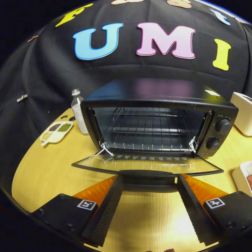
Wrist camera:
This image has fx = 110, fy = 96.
| farther object (the surface at x=128, y=48 | the black toaster oven near x=163, y=101) | The surface at x=128, y=48. |
| real distance the surface at x=161, y=206 to the surface at x=119, y=157 | 6.7 inches. |
| point-to-point distance the black toaster oven near x=163, y=101–the surface at x=111, y=97 | 3.7 inches. |
| spatial distance the surface at x=162, y=127 to the surface at x=128, y=48 | 21.3 inches. |
| camera range to the surface at x=201, y=95 | 7.6 inches. |
| range to the surface at x=119, y=157 | 11.1 inches. |
